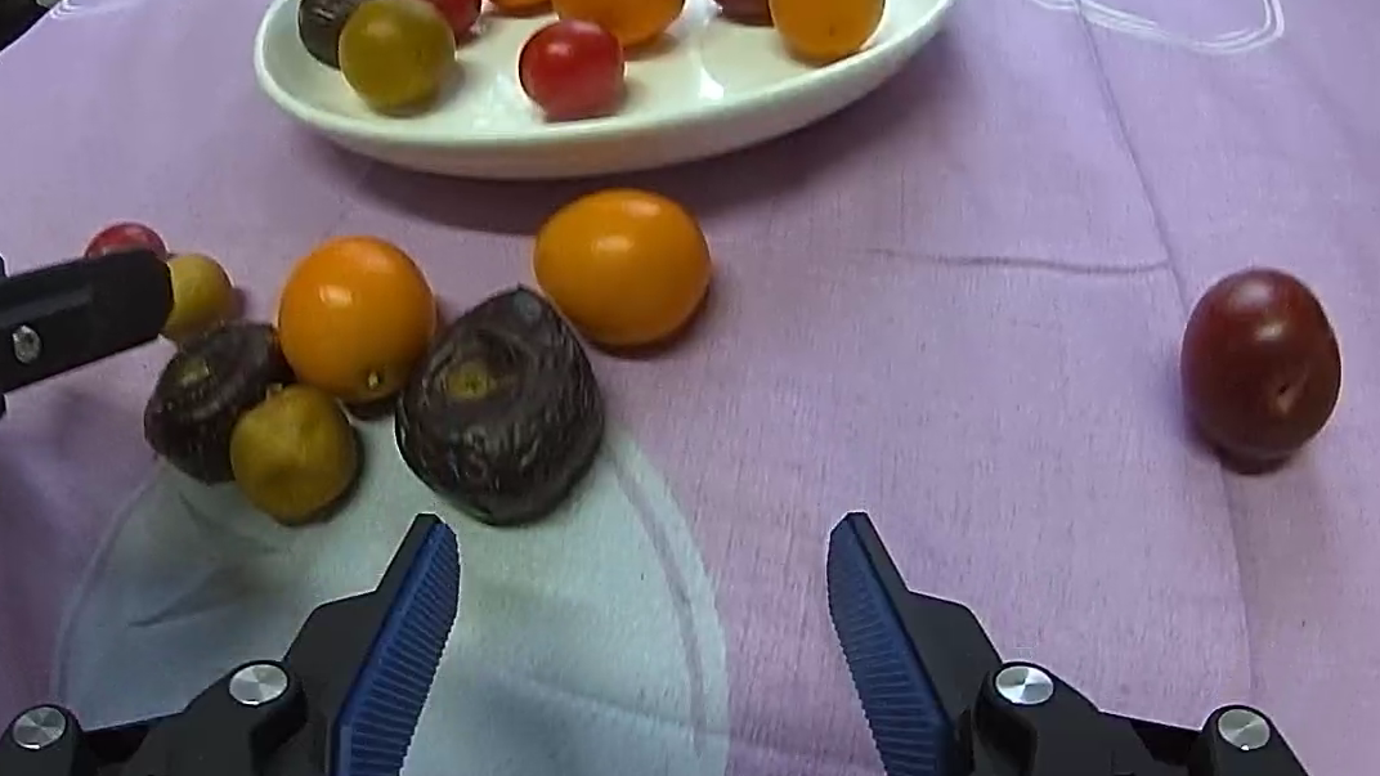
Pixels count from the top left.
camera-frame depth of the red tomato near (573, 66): 216mm.
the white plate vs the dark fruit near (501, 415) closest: The dark fruit.
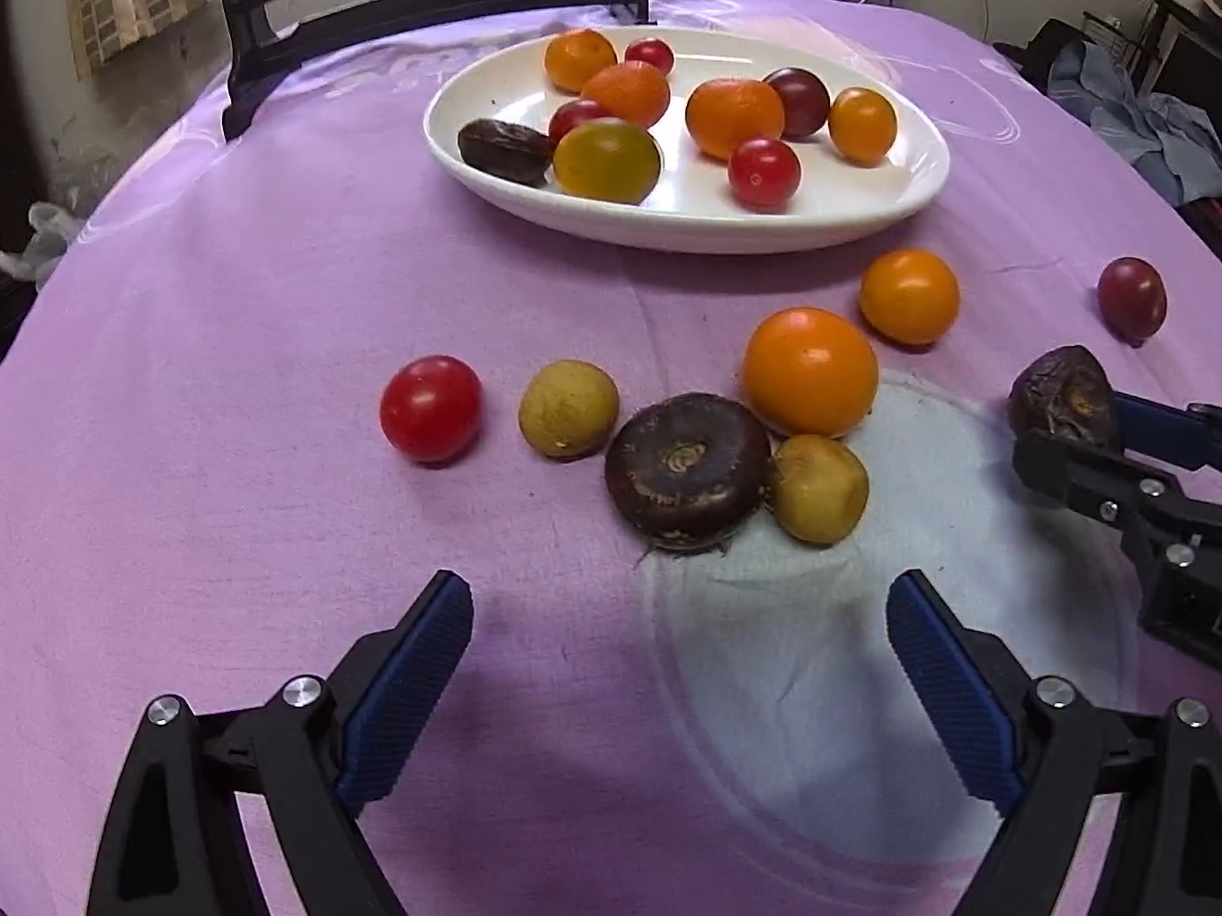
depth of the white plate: 160mm.
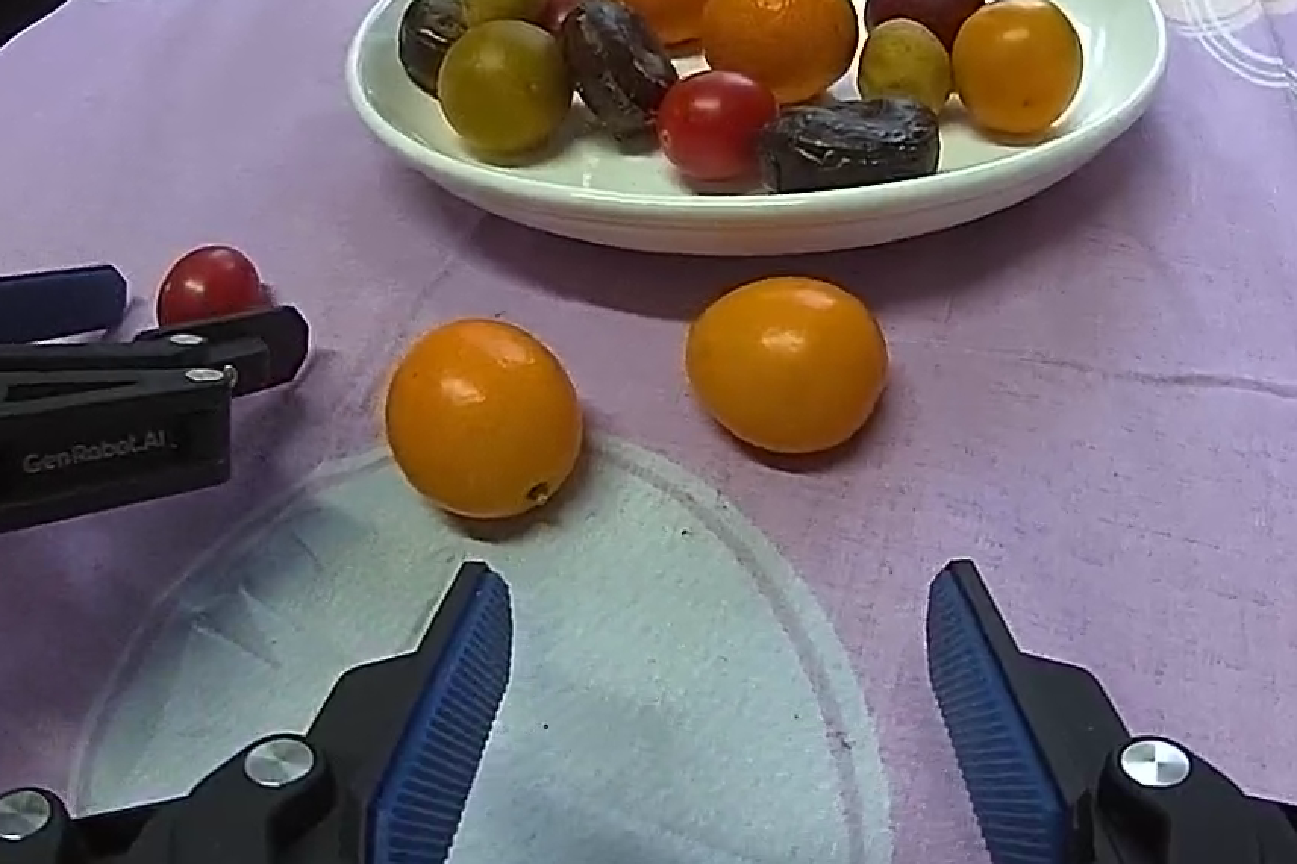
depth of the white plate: 192mm.
